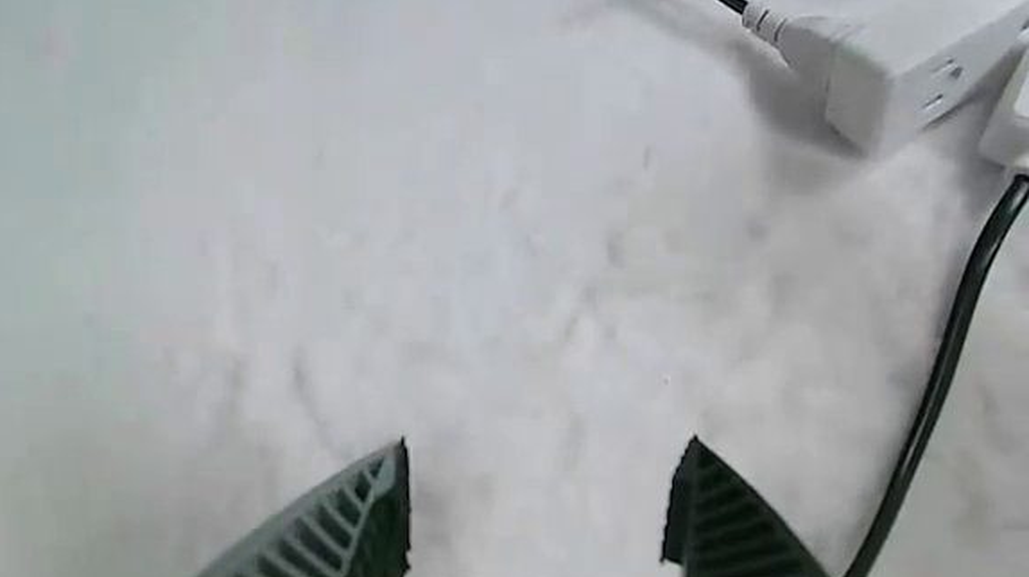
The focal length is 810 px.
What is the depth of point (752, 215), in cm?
22.2
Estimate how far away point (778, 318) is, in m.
0.207
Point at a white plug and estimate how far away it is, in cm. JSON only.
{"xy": [891, 72], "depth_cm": 19.7}
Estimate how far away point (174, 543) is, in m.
0.209
